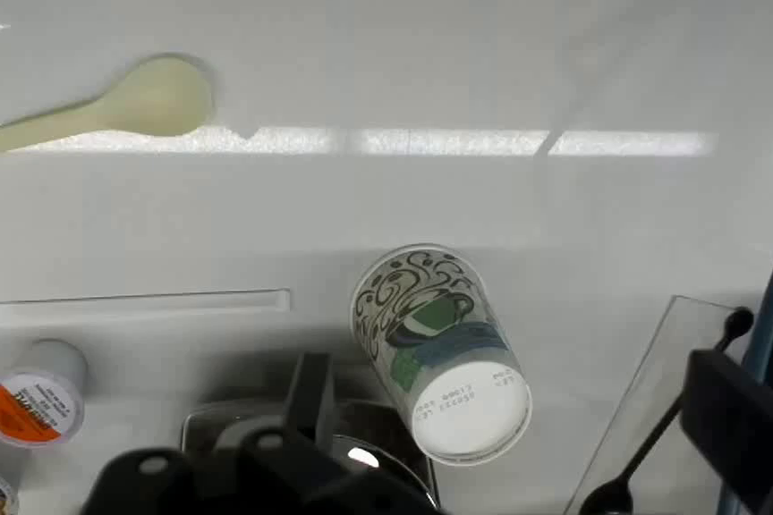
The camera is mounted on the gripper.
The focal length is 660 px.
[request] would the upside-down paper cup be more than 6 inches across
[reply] no
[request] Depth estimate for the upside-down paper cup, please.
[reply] about 12.2 inches
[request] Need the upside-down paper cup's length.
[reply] about 5.2 inches
